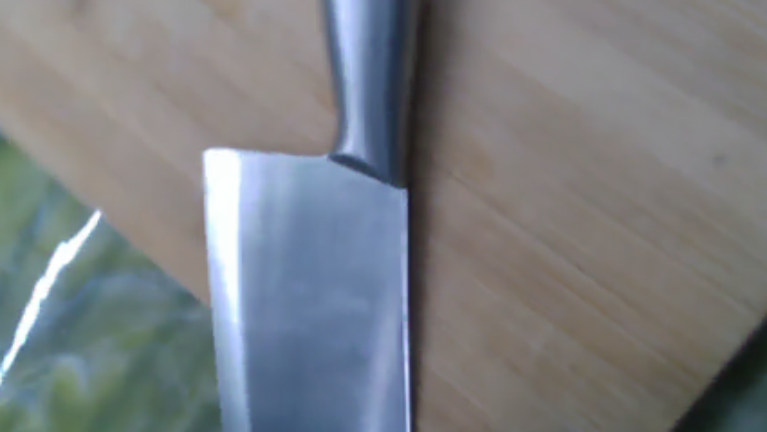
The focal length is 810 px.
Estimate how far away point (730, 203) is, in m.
0.235
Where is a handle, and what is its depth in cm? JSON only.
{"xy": [376, 53], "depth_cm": 25.1}
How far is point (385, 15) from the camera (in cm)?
24.7
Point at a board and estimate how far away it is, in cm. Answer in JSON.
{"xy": [688, 71], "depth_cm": 23.5}
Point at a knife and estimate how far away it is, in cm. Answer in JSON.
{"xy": [307, 214], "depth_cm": 28.4}
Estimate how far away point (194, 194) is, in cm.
30.9
